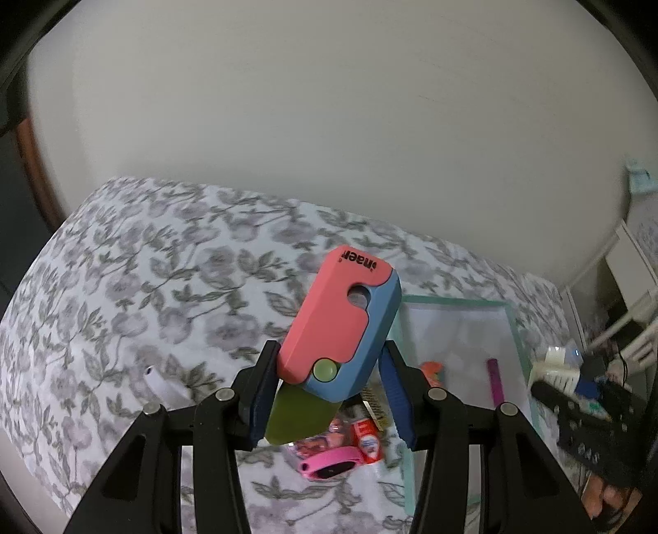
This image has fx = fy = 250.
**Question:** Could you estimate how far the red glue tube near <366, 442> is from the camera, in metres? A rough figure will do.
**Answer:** ~0.23 m

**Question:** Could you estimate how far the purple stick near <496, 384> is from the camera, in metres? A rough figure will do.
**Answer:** ~0.29 m

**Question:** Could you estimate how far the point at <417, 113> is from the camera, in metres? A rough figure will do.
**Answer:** ~0.33 m

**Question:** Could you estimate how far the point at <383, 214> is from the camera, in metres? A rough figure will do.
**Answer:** ~0.47 m

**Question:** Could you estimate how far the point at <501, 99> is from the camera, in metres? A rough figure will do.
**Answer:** ~0.26 m

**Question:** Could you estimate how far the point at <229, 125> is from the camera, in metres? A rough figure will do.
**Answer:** ~0.39 m

